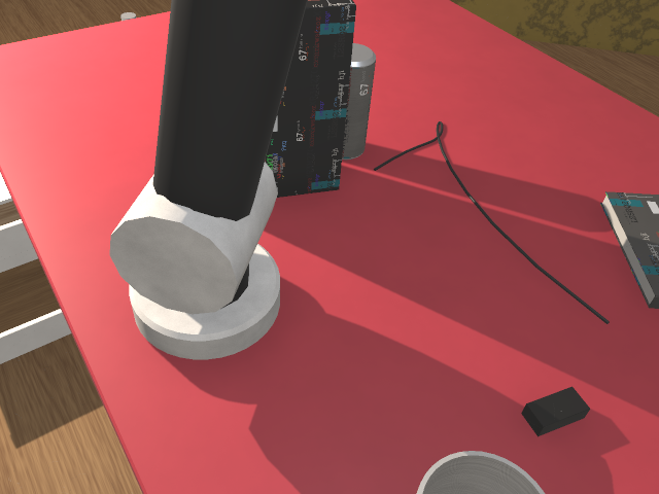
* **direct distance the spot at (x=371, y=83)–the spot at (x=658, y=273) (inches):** 15
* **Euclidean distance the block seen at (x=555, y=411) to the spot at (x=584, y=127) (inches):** 20
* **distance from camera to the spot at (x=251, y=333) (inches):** 22
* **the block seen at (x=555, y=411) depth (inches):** 20
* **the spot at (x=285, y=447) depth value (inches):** 20
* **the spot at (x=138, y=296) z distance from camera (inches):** 22
